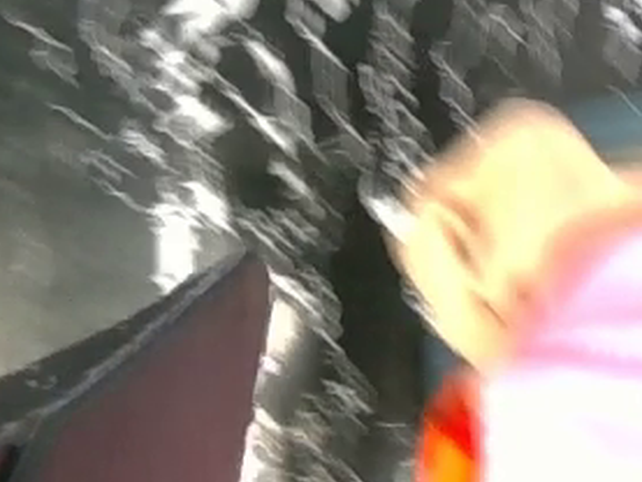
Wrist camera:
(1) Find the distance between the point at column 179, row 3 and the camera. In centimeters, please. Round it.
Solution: Somewhere near 41 centimeters.
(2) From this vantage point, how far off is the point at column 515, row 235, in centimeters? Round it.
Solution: Approximately 31 centimeters.
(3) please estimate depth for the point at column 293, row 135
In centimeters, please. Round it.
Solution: That's 42 centimeters.
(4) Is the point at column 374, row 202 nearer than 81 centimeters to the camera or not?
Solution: Yep.
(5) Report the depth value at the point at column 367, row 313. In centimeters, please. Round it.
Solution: Estimated at 42 centimeters.
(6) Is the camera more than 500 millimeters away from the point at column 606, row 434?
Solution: Nope.
